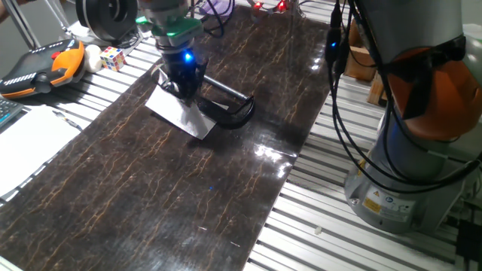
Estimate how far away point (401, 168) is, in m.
0.645
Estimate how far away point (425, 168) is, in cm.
63.1
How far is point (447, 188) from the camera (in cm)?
65.0
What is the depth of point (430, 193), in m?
0.646
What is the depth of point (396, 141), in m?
0.659
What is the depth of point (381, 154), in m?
0.676
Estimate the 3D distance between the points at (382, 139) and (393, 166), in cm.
5.9
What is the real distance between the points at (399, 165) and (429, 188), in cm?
6.6
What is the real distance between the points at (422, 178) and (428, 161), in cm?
3.3
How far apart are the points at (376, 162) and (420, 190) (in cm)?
9.1
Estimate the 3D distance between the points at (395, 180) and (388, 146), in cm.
6.5
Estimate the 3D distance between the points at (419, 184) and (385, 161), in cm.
7.1
